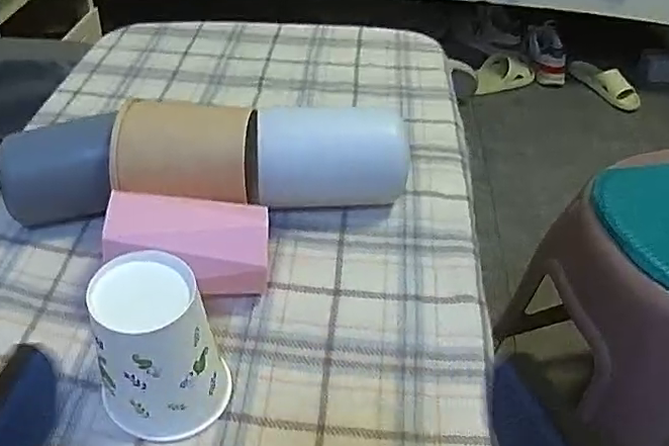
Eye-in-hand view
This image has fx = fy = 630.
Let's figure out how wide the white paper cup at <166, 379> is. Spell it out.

six centimetres

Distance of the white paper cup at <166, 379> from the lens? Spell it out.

twenty-eight centimetres

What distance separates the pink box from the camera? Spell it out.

thirty-six centimetres

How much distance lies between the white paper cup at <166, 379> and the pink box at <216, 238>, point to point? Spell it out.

ten centimetres

